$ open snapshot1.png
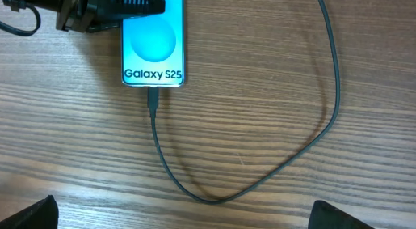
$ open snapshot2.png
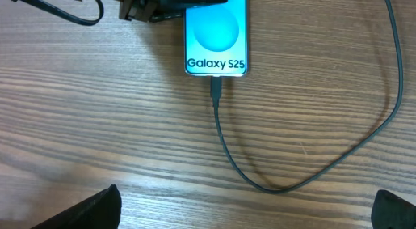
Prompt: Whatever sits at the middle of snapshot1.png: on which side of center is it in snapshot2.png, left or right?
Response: right

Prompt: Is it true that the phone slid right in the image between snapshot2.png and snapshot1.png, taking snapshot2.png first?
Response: no

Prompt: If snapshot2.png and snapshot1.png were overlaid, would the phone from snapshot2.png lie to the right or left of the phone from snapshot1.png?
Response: right

